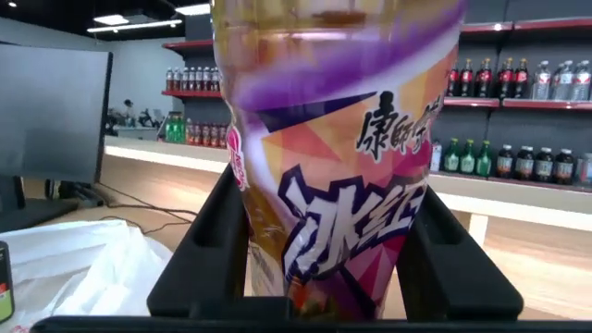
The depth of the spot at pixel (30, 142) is 65.1 centimetres.
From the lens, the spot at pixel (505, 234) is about 41.7 centimetres away.
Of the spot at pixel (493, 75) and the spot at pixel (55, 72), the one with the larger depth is the spot at pixel (493, 75).
